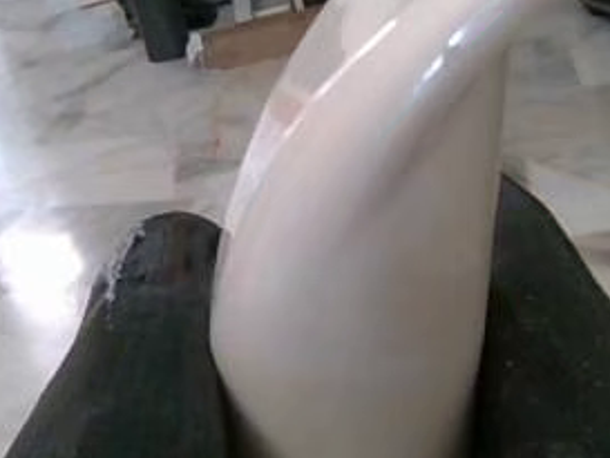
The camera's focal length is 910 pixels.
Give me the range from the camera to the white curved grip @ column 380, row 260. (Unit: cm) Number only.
5.8
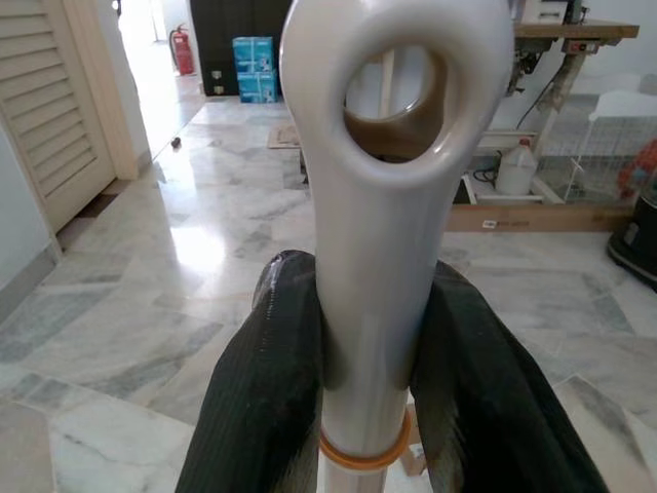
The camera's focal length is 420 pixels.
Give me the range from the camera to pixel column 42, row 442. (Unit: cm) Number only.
86.6
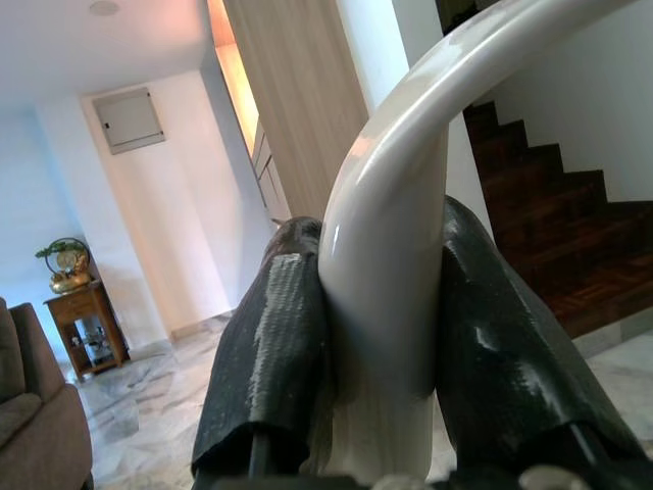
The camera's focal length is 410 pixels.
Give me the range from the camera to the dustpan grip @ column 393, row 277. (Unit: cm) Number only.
6.3
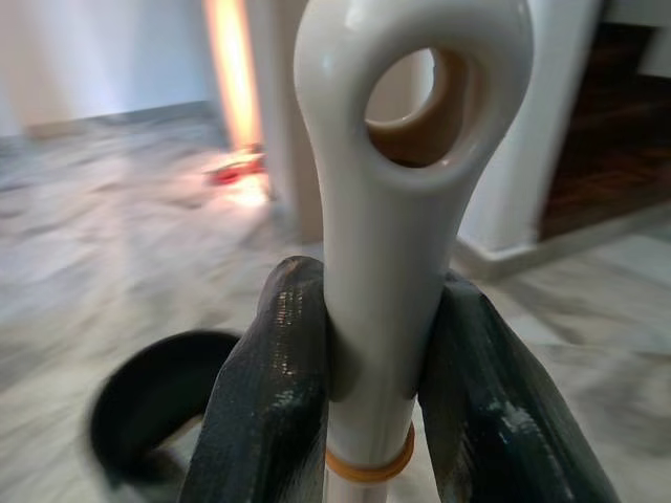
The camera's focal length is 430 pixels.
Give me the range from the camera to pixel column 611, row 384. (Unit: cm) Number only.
93.6
